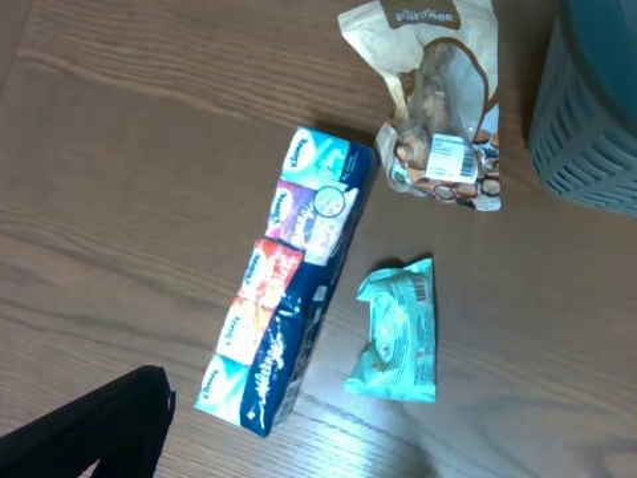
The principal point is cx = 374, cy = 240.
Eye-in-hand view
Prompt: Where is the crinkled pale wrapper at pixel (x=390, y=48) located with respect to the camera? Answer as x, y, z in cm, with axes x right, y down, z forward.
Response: 1.4, -17.3, 39.1

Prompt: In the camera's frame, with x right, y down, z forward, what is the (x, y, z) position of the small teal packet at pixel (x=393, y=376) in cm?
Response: 1.6, 11.9, 37.1

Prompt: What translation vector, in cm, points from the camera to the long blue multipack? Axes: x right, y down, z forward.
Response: -8.1, 5.6, 36.4

